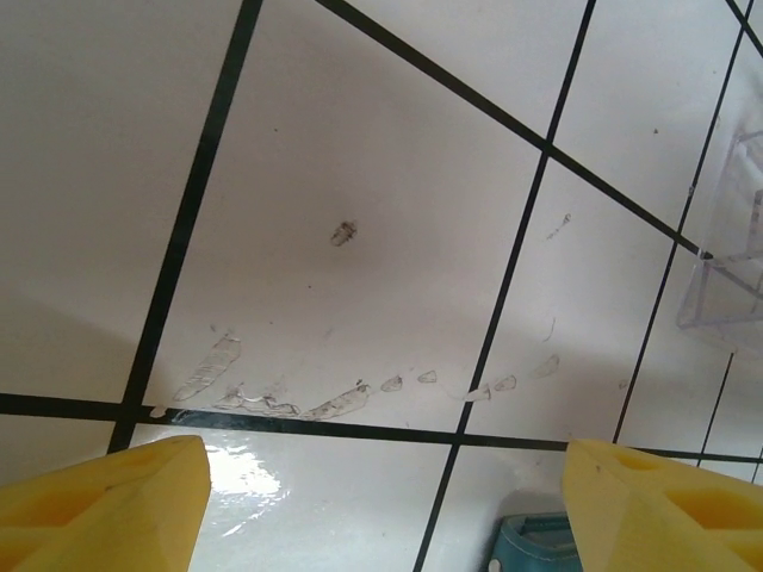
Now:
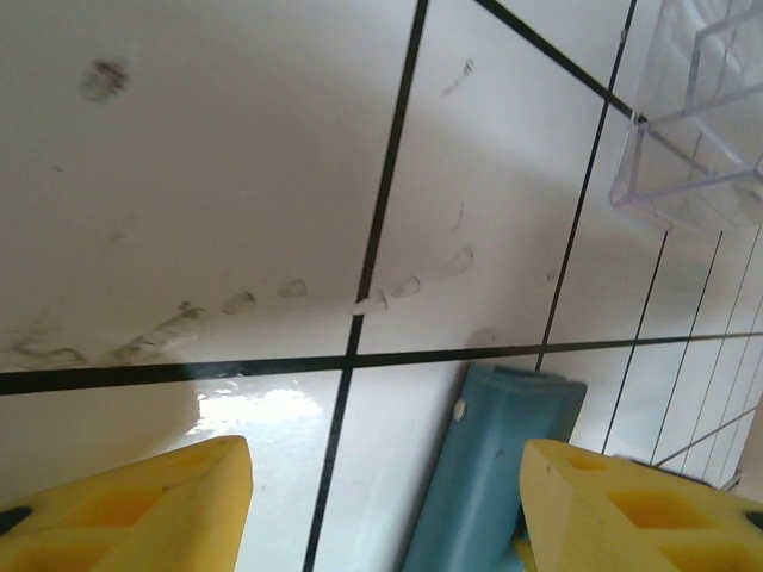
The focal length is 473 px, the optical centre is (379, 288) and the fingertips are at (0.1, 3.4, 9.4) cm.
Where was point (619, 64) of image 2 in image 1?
[687, 213]
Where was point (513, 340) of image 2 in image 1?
[585, 437]
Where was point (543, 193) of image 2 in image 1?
[618, 316]
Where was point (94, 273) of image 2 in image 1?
[313, 354]
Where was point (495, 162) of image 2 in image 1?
[581, 290]
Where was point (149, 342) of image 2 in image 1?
[334, 406]
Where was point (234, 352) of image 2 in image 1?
[383, 420]
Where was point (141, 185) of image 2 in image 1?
[350, 299]
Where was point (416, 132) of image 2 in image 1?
[525, 266]
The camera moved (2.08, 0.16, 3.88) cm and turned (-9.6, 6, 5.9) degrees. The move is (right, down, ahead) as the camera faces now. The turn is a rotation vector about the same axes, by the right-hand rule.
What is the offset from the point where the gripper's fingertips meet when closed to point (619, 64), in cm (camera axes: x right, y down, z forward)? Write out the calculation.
In image 1: (687, 213)
Lens distortion: small
Corrected for the turn = (687, 213) rotated by (9.6, -6, -5.9) degrees = (620, 107)
Shift in y = 107 - 64 = 43 px
Pixels from centre = 107 - 288 = -181 px
Depth = (focal length × move down - pixels from centre × move ahead) / shift = (473 × 0.16 - (-181) × 3.88) / 43 = (75.68 - (-702.28)) / 43 = 777.96 / 43 = 18.1 cm
Right of the camera ≈ 9.3 cm
Down from the camera ≈ -8.7 cm
Offset = (right, down, depth) - fingertips = (9.3, -8.7, 18.1) - (0.1, 3.4, 9.4) = (9.2, -12.1, 8.7) cm
Between the fingers? no
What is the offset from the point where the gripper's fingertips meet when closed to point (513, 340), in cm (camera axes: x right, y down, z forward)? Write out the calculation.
In image 1: (585, 437)
Lens distortion: small, but there's too little parallax to triangulate reliably
Depth ≈ 17.4 cm
Right of the camera = (x - centre x) × depth / focal length = (513 - 379) × 17.4 / 473 = 4.9 cm
Down from the camera = (y - centre y) × depth / focal length = (340 - 288) × 17.4 / 473 = 1.9 cm
Offset = (right, down, depth) - fingertips = (4.9, 1.9, 17.4) - (0.1, 3.4, 9.4) = (4.8, -1.5, 8.0) cm
Between the fingers? no
